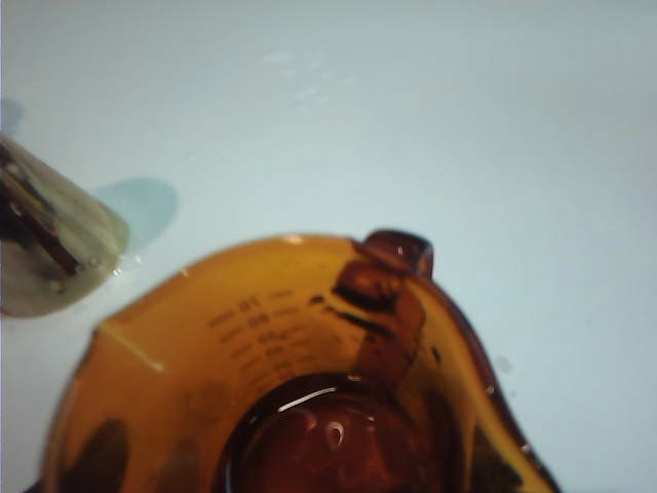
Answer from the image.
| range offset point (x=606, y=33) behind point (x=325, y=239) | 0.065 meters. |
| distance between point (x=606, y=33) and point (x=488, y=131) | 0.098 meters. |
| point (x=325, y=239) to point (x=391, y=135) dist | 0.063 meters. |
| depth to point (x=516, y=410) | 0.116 meters. |
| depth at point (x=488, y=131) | 0.190 meters. |
